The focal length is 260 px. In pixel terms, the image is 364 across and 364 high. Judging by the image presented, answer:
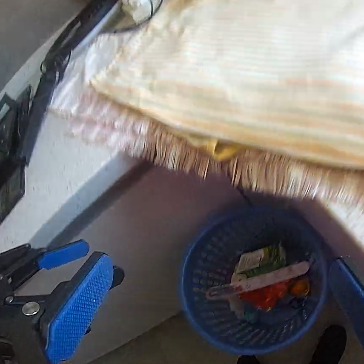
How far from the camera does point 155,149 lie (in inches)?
10.38

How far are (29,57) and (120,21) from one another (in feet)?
1.157

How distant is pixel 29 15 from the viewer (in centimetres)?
51.4

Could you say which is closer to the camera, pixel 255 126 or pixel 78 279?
pixel 78 279

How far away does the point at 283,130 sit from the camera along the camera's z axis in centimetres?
17.5

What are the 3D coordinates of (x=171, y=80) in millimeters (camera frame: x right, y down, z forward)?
(-13, -105, 257)

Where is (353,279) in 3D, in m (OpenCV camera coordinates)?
(0.062, 0.037, 0.076)

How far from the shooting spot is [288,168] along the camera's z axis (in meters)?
0.175

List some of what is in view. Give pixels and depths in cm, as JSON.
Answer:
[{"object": "pale striped cloth", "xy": [301, 61], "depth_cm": 18.9}, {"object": "speckled tabletop", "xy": [80, 162], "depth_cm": 29.6}]

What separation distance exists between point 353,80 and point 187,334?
1.017 metres

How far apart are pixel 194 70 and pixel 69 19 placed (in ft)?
1.898

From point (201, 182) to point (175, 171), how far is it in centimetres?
6.3

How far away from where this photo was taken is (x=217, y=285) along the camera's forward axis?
0.547 metres

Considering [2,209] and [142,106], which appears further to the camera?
[2,209]

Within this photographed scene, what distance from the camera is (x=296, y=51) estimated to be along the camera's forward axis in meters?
0.199

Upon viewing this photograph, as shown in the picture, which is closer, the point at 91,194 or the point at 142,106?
the point at 142,106

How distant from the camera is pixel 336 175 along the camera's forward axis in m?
0.153

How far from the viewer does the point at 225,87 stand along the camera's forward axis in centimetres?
22.0
